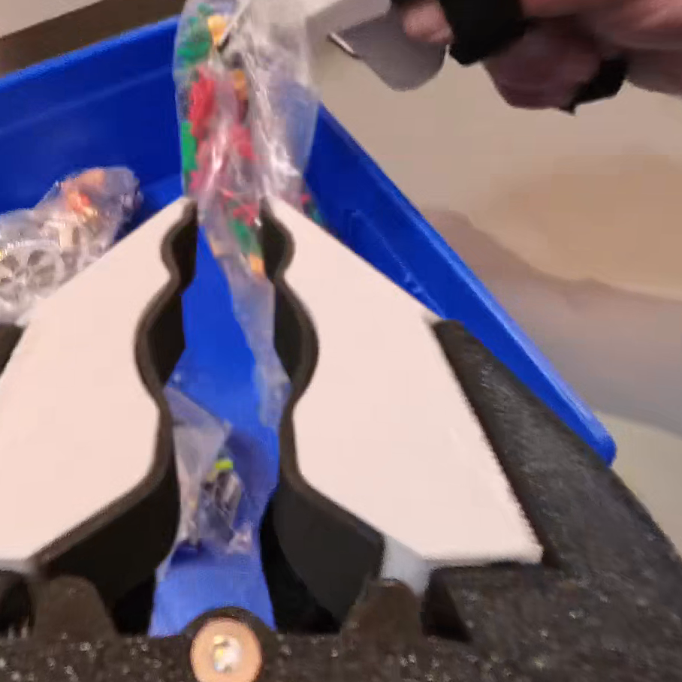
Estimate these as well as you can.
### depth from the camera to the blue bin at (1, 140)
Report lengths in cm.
28.7 cm

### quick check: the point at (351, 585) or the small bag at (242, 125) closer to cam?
the point at (351, 585)

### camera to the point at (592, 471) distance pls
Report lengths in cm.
8.0 cm

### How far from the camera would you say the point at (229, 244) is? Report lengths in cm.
15.5 cm

